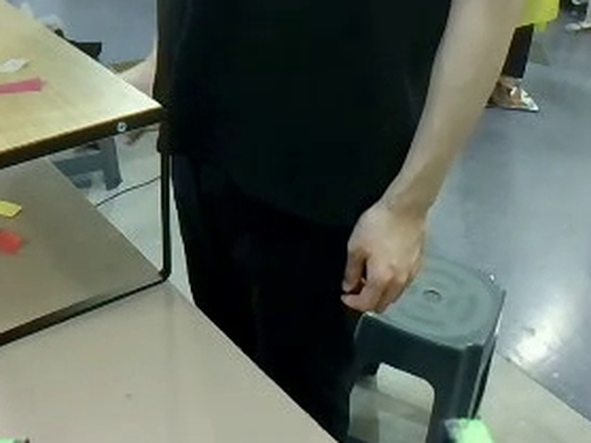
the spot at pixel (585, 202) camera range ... 256 centimeters.
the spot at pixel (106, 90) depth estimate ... 58 centimeters.
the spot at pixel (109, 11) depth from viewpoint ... 343 centimeters.
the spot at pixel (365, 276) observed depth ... 66 centimeters.
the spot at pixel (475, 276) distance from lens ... 144 centimeters.
